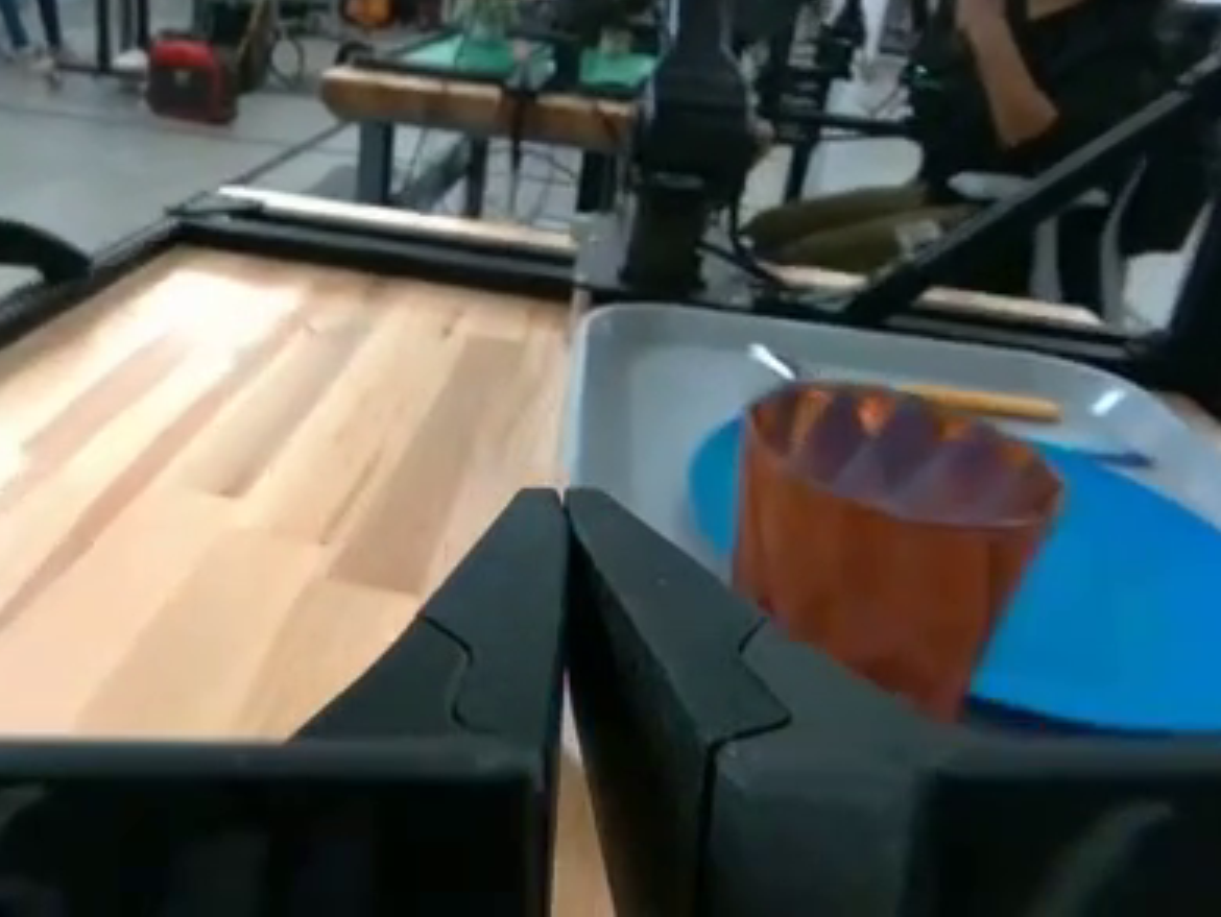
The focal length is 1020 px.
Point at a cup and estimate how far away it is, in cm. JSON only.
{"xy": [912, 558], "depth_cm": 27.1}
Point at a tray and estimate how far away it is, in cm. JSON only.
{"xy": [668, 380], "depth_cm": 62.0}
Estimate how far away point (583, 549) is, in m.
0.088
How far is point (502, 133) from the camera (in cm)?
175.5
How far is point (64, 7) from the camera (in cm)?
549.9
